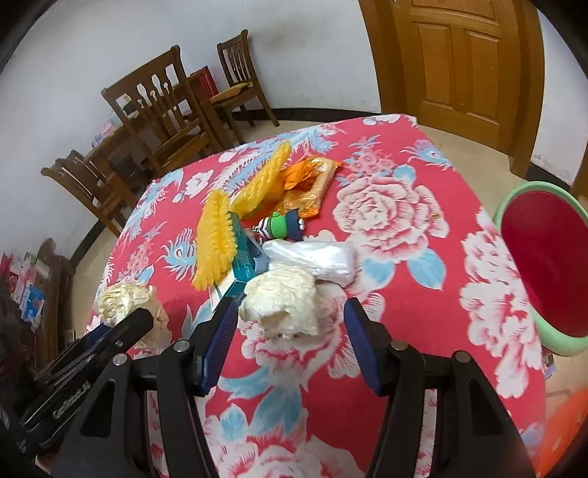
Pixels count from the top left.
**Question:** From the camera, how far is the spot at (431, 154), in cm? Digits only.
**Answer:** 24.1

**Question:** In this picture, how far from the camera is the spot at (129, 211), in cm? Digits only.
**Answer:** 169.2

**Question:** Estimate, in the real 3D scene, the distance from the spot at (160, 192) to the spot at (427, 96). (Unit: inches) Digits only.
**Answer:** 60.5

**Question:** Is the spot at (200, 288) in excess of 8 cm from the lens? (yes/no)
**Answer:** Yes.

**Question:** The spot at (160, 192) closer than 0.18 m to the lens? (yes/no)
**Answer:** No.

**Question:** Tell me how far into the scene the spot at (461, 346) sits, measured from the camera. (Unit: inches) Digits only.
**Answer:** 4.6

